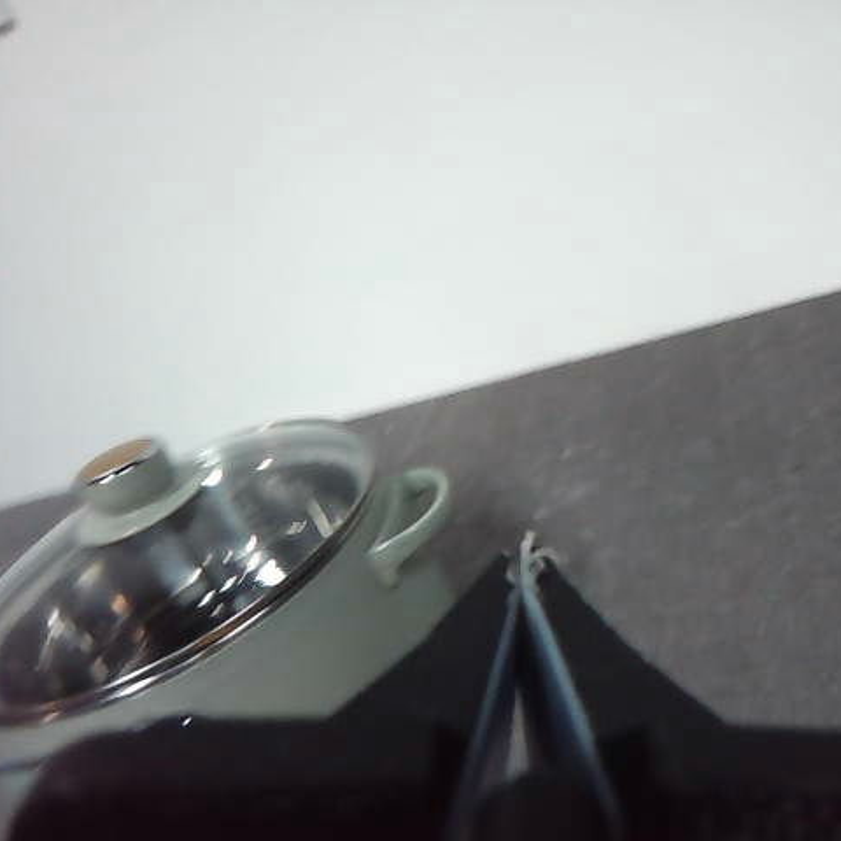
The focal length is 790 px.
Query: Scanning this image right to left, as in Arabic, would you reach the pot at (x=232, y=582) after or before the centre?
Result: after
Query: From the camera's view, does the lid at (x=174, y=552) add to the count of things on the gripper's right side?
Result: no
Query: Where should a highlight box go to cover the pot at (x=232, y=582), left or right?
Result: left
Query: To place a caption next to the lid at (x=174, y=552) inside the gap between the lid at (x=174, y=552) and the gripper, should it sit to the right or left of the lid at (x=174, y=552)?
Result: right
